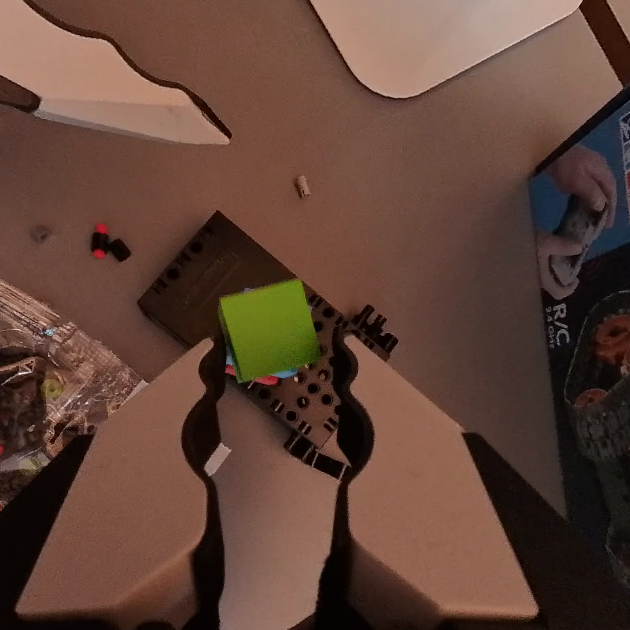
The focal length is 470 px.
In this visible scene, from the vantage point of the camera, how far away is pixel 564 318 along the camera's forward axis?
0.257 meters

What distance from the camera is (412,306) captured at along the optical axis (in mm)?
258

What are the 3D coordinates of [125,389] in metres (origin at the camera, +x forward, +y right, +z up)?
(0.206, -0.088, -0.036)

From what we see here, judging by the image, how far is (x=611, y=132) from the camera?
9.12 inches

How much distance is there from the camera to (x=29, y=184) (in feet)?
0.732

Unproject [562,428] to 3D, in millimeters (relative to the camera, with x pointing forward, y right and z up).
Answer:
(257, 134, -65)

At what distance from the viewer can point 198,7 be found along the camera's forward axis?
26.3 centimetres

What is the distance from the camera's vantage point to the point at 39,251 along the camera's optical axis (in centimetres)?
21.8

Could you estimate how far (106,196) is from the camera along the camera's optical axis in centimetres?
23.1

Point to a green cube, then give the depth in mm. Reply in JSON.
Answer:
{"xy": [267, 330], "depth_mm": 137}

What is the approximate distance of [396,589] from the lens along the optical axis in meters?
0.062
